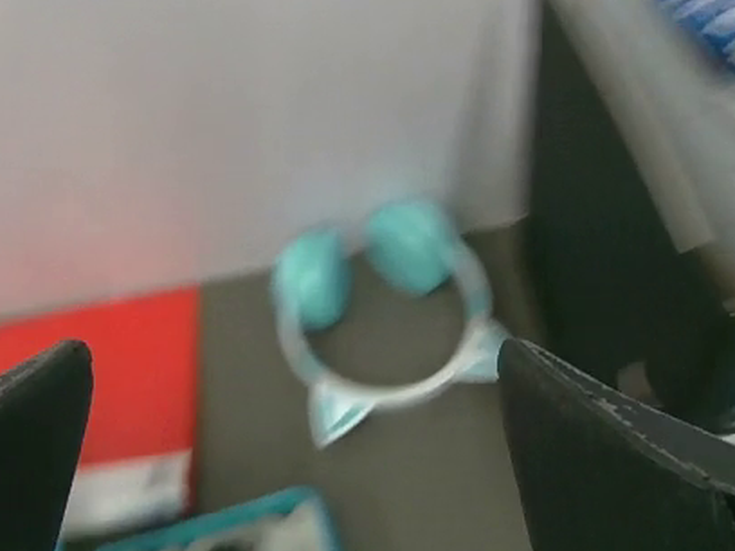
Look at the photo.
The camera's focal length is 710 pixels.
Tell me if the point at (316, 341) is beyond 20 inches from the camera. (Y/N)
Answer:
Y
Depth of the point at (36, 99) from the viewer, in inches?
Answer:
20.6 inches
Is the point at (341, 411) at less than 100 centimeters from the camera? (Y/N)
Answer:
Y
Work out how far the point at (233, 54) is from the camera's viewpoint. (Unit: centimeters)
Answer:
51.3 centimeters
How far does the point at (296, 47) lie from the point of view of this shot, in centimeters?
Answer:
51.4 centimeters
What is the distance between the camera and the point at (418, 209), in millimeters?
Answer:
633 millimeters
